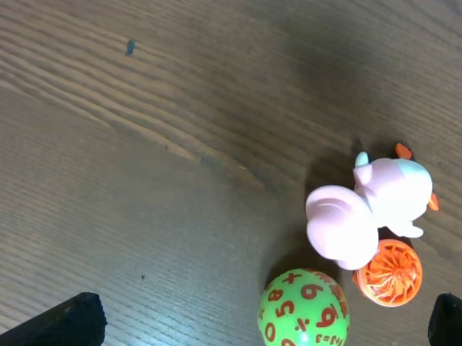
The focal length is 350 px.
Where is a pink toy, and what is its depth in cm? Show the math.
Pixel: (387, 202)
Edges: (308, 238), (429, 174)
Apparent size = √((429 − 308)² + (238 − 174)²) = 137 px
Actual size ≈ 10.2 cm
Distance from the camera = focal length × actual size ÷ apparent size = 350 × 10.2 ÷ 137 = 26.1 cm
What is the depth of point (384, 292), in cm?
26.6
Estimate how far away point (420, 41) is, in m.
0.33
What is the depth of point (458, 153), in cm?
31.3
